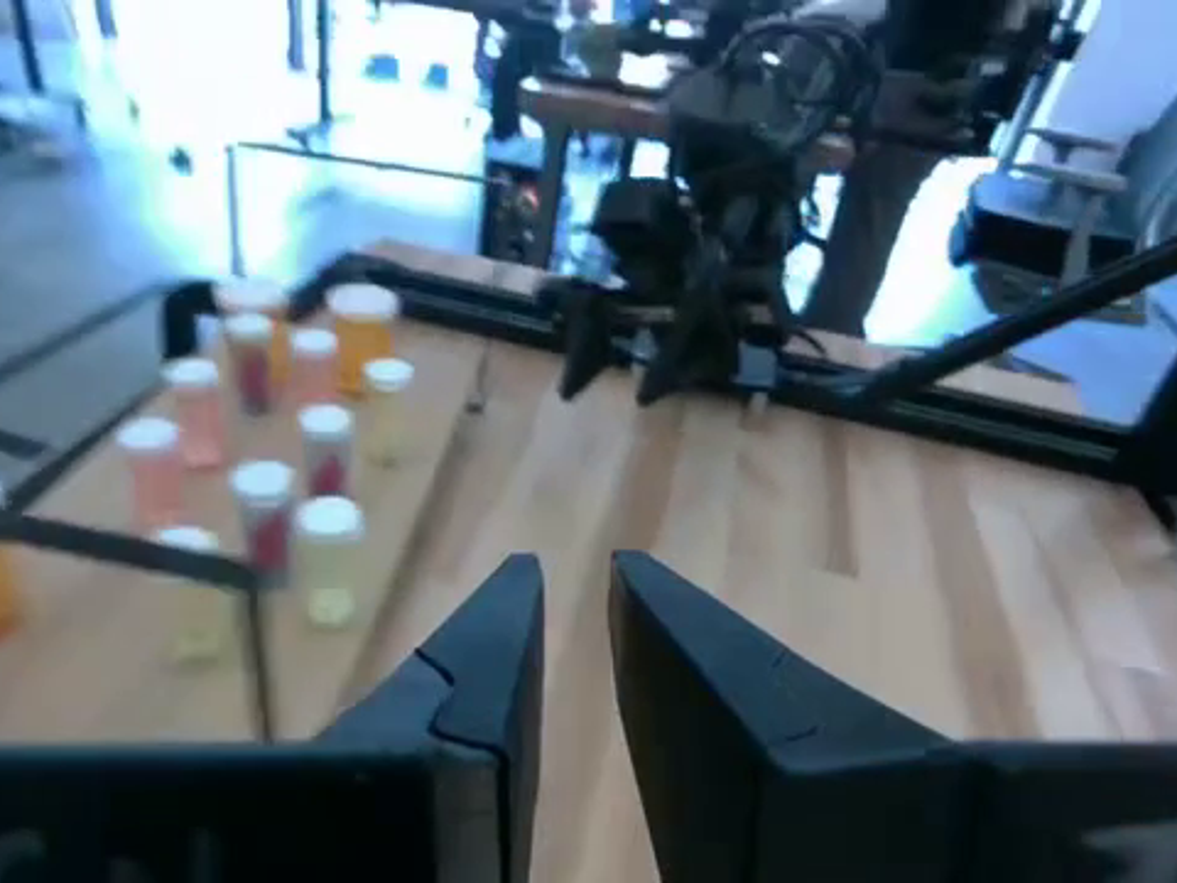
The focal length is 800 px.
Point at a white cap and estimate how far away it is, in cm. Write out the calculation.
Position in the image: (364, 302)
Endpoints: (327, 301), (398, 301)
Apparent size = 398 - 327 = 71 px
Physical size ≈ 4.6 cm
Depth = focal length * physical size / apparent size = 800 * 4.6 / 71 = 51.8 cm
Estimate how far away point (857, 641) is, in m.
0.466
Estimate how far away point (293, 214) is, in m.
3.291
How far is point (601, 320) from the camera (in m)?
0.553
